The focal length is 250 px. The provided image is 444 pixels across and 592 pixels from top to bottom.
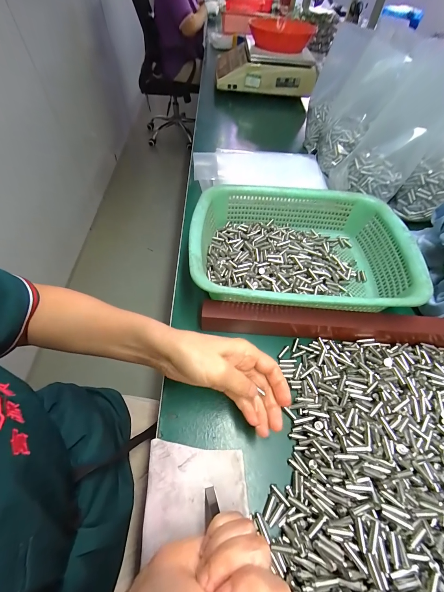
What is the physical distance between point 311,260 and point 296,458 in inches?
9.73

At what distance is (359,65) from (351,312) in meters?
0.502

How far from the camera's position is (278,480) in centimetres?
24.1

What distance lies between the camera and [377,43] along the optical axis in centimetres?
44.6

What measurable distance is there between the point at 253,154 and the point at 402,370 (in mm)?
505

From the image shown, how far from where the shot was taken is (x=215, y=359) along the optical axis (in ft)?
0.717

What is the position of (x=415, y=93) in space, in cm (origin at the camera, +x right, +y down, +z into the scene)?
(30.0, -31.4, 38.2)

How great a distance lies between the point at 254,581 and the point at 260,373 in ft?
0.460

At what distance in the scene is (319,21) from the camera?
3.222 feet

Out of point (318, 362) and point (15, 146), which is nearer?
point (318, 362)

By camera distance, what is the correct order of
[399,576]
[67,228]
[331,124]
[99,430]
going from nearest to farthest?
[399,576], [99,430], [331,124], [67,228]

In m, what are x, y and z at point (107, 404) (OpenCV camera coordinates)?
(-0.189, 0.178, 0.404)

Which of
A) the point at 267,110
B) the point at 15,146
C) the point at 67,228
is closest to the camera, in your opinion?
the point at 267,110

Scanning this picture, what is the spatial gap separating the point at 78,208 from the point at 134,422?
1251mm

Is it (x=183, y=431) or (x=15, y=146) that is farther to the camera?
(x=15, y=146)

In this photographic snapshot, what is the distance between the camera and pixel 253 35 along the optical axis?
76.0 centimetres

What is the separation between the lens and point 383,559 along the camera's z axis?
0.609 feet

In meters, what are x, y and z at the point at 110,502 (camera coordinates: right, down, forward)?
(-0.142, 0.263, 0.312)

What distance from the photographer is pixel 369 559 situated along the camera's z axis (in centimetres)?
18.8

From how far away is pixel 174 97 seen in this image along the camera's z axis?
1.811 metres

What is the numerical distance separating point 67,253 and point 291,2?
165.5 cm

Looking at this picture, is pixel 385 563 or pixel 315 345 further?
pixel 315 345

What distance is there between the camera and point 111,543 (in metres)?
0.286
